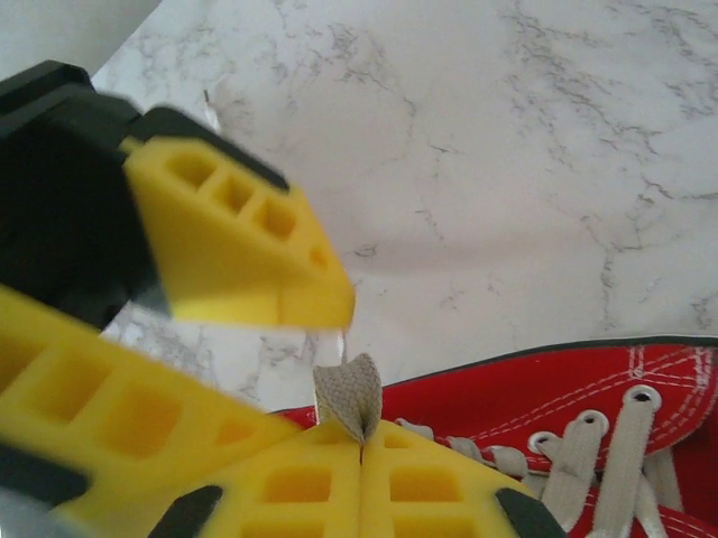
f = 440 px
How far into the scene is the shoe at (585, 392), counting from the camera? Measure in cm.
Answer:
Looks like 14.5 centimeters.
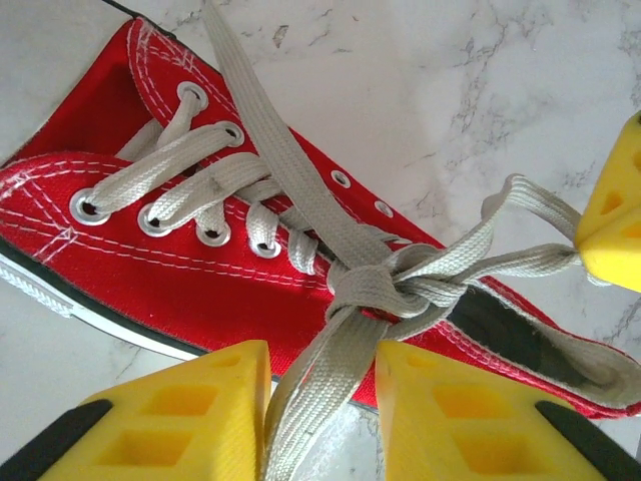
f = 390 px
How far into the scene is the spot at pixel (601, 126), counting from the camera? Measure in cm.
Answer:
Looks like 29.5 centimeters.
